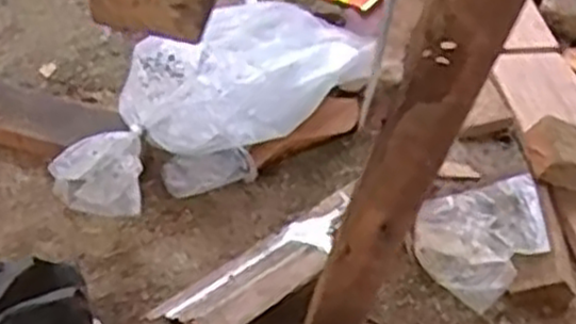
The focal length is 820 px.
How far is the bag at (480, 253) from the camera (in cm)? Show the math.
Edge pixels: (416, 260), (545, 224)
Physical size ≈ 13.4 cm
Size in pixels = sqrt((545 - 416)^2 + (260 - 224)^2) = 134 px
Distance = focal length * physical size / size in pixels = 820 * 13.4 / 134 = 82.0 cm
